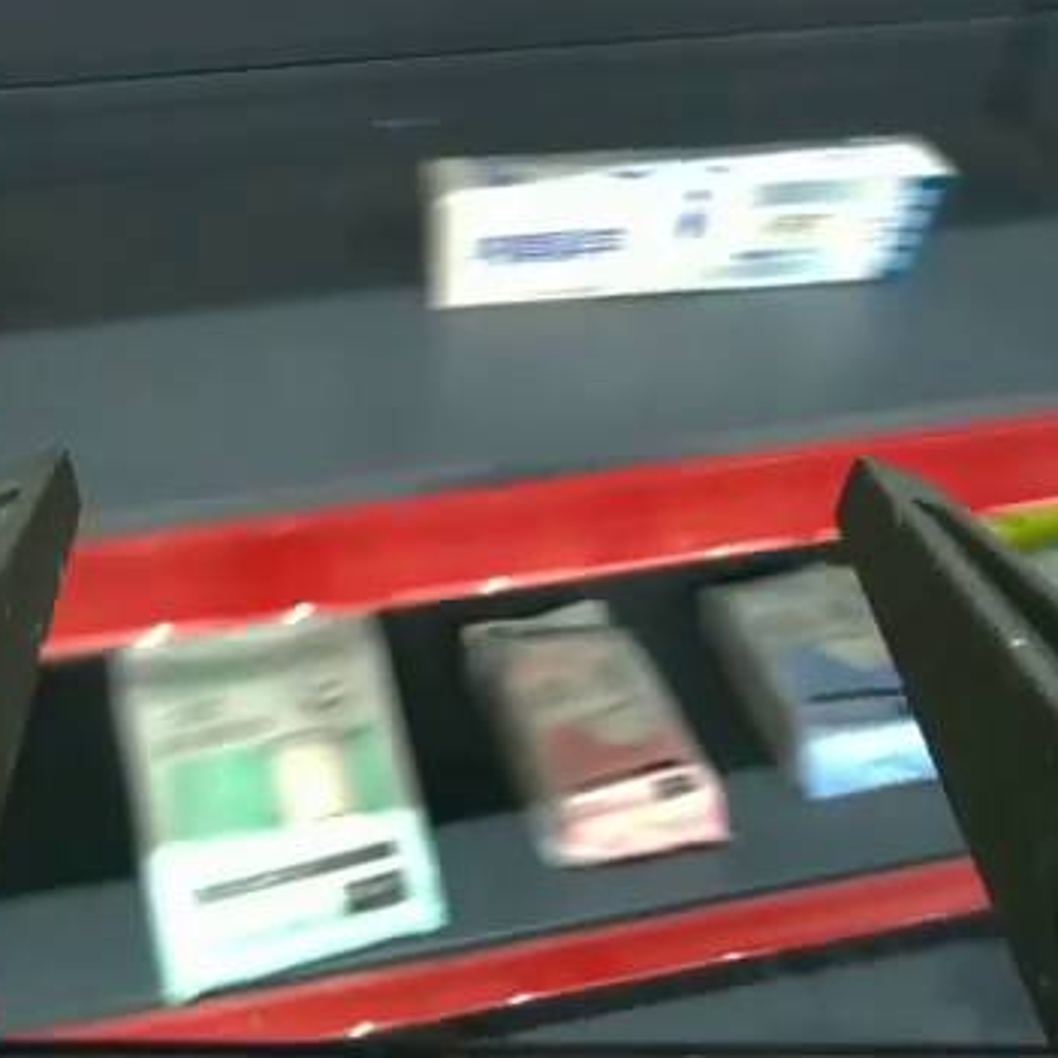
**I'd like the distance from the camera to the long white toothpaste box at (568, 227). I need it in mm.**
424 mm

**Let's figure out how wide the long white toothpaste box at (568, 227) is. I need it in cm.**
6.2 cm

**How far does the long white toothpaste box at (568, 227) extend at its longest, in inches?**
8.8 in

